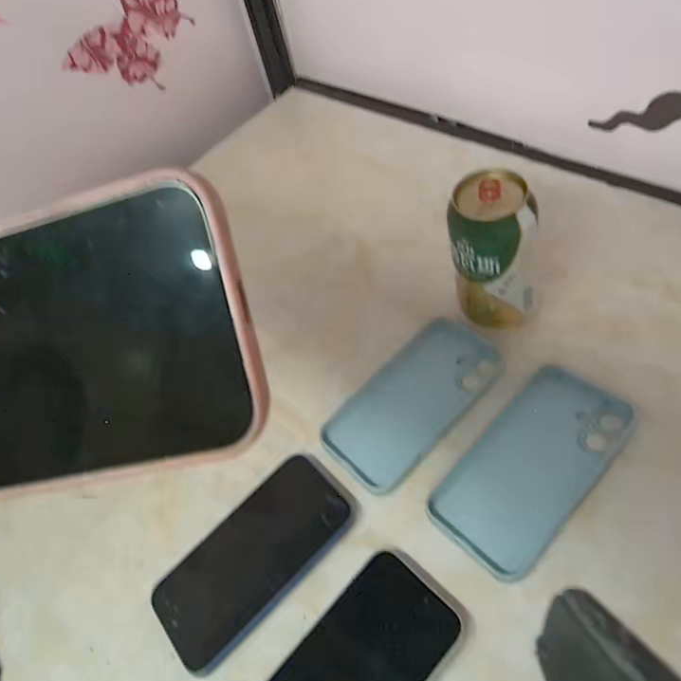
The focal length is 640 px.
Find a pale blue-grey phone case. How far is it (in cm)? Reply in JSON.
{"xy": [506, 496], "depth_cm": 43.2}
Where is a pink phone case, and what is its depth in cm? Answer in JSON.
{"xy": [177, 176], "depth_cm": 16.6}
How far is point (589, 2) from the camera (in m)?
0.57
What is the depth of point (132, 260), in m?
0.17
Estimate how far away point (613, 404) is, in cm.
45.2
